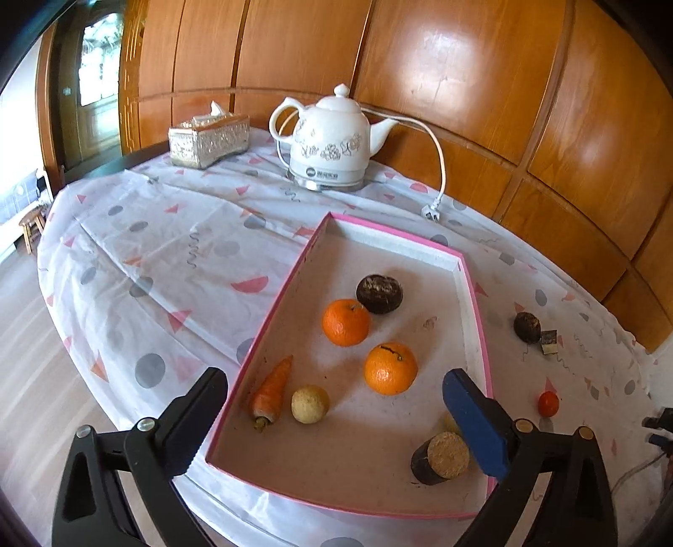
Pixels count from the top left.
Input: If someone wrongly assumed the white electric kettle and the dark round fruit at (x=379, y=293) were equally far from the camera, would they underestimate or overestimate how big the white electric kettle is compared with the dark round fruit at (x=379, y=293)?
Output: Underestimate
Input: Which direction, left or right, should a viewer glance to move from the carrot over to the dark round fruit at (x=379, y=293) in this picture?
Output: Right
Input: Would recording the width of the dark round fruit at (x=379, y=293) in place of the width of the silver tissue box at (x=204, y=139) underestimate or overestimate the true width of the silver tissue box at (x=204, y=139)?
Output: Underestimate
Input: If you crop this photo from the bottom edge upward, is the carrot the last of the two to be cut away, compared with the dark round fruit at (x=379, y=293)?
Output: No
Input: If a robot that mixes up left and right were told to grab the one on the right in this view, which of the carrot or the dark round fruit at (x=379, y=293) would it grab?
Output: The carrot
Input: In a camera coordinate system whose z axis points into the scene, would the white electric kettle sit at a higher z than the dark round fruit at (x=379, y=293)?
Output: Yes
